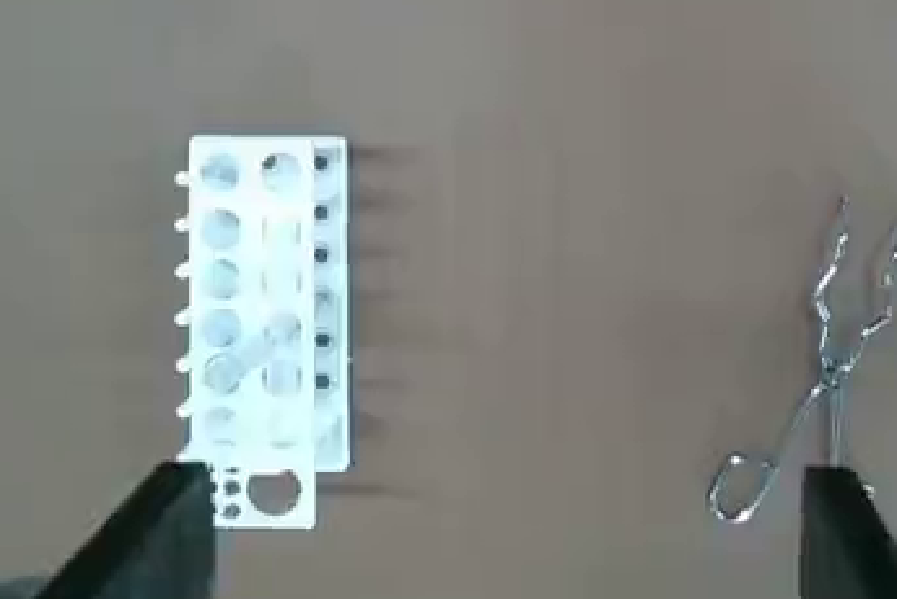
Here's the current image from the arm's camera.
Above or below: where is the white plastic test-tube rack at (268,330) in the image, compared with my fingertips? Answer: Above.
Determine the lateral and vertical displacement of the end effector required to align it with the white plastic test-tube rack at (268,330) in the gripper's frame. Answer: 6.6 inches left, then 3.9 inches down.
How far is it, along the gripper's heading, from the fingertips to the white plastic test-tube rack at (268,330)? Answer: About 15.6 inches.
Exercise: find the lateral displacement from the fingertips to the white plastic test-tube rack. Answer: 6.6 inches left.
